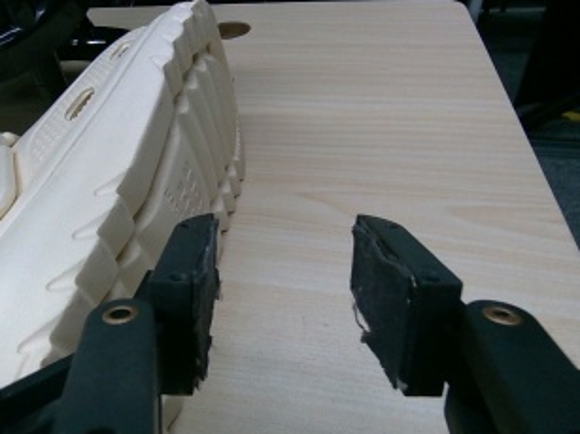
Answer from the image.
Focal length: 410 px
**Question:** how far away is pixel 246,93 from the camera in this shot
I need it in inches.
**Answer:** 13.6 in

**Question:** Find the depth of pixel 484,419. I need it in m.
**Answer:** 0.066 m

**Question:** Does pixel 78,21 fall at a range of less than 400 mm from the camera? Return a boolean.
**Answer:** true

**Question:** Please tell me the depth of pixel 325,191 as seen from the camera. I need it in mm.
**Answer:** 258 mm

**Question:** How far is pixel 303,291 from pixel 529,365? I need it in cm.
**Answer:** 14.9 cm

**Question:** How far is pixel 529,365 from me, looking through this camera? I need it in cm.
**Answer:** 6.0 cm

